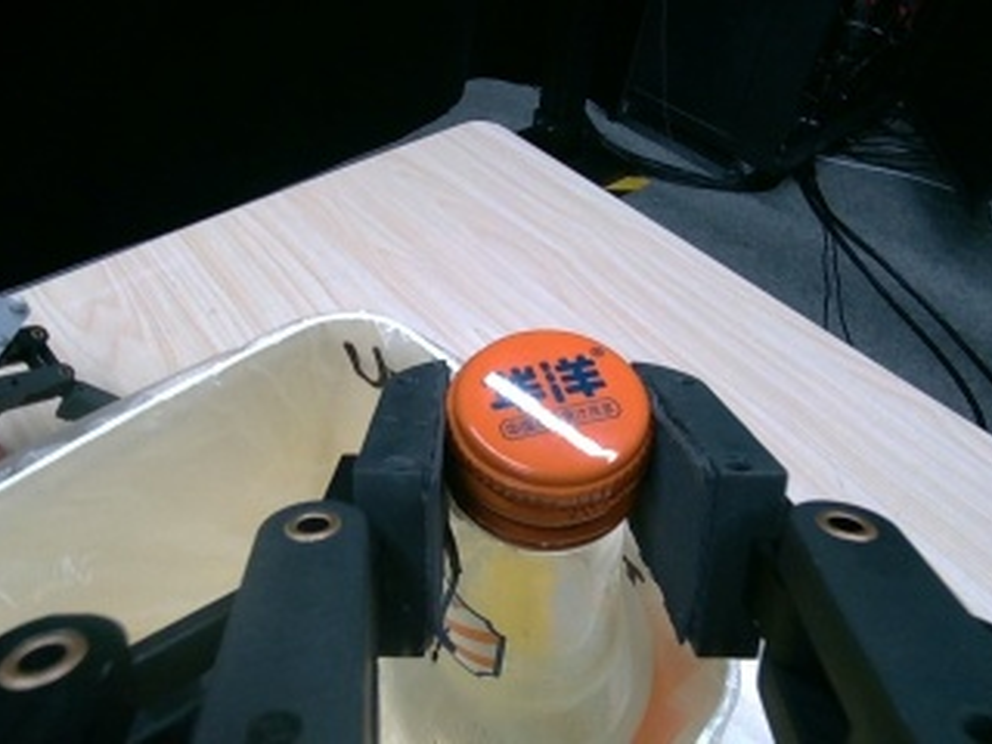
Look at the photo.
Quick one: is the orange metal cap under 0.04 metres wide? Yep.
